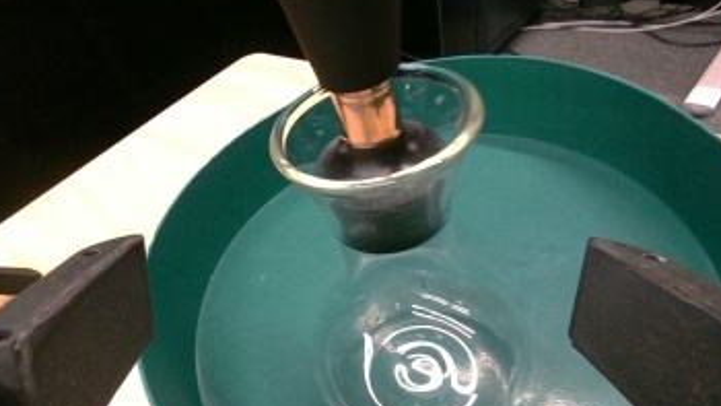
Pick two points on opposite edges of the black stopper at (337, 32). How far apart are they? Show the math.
True span: about 2.2 cm
Edge pixels: (293, 32), (398, 32)
Apparent span = 398 - 293 = 105 px
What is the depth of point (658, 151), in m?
0.224
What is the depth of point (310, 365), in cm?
23.3
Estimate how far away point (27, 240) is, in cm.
43.6
